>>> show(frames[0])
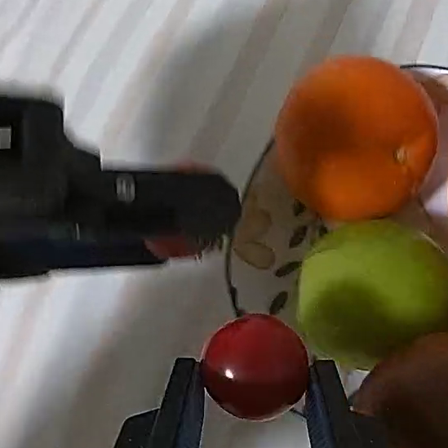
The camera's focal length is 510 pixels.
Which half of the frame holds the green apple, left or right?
right

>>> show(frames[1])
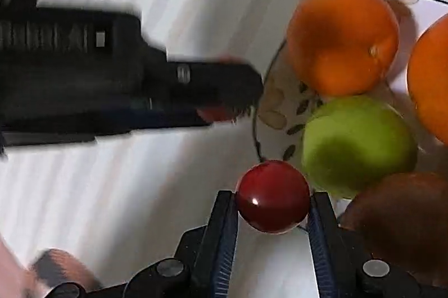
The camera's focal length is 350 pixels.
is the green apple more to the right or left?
right

